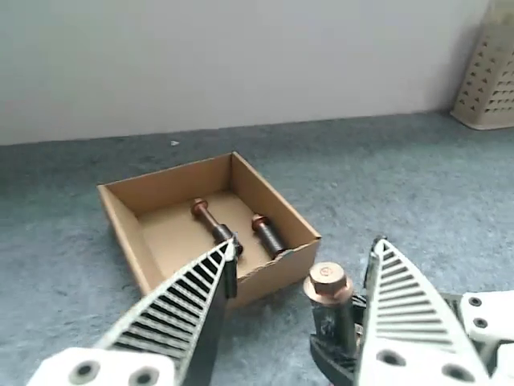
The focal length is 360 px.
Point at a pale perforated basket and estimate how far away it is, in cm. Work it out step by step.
Position in the image: (490, 72)
Edge pixels: (482, 22), (482, 129)
Size in pixels = 129 - 22 = 107 px
Real size ≈ 16.8 cm
Depth = focal length * real size / size in pixels = 360 * 16.8 / 107 = 56.5 cm
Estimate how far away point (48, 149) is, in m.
0.467
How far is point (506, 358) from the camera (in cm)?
12.8
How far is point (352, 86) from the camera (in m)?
0.566
